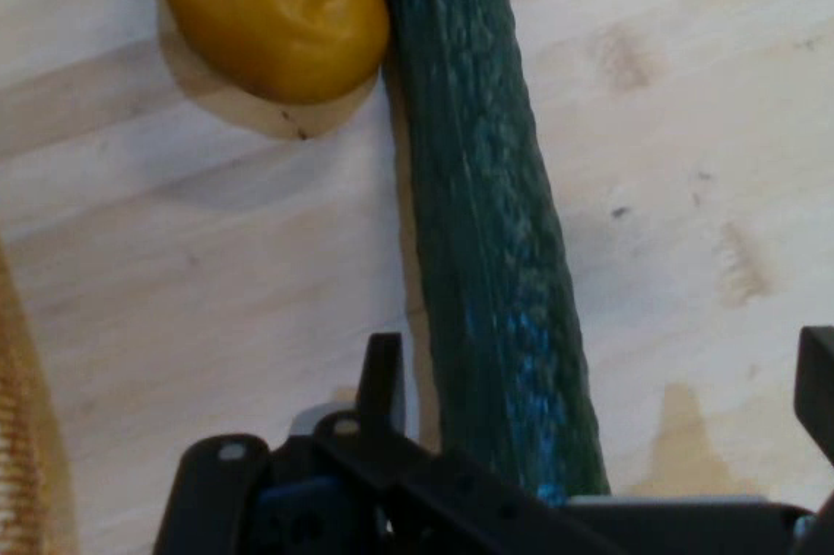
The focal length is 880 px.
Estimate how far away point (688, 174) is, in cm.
26.6
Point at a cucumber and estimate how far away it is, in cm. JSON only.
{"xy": [507, 346], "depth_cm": 21.0}
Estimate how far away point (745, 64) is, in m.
0.28
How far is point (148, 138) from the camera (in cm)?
27.0
